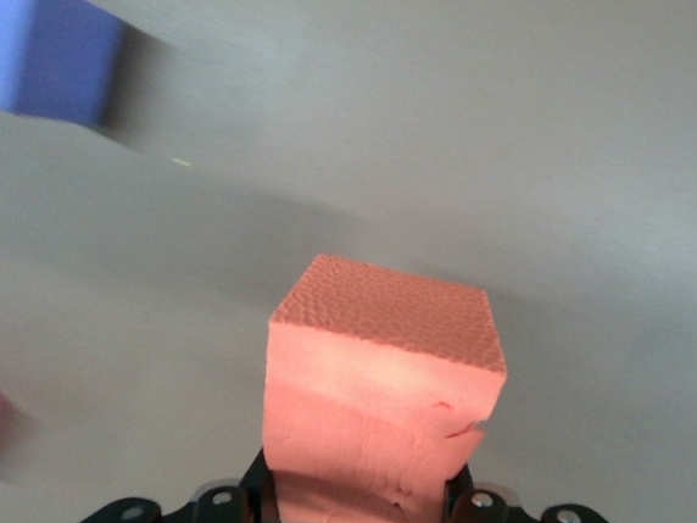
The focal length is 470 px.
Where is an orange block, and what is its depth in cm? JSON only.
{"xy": [385, 372], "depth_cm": 10.8}
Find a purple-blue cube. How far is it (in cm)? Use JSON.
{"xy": [57, 43], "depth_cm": 21.4}
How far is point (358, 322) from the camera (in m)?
0.114
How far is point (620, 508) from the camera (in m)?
0.310
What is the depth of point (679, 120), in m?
0.245
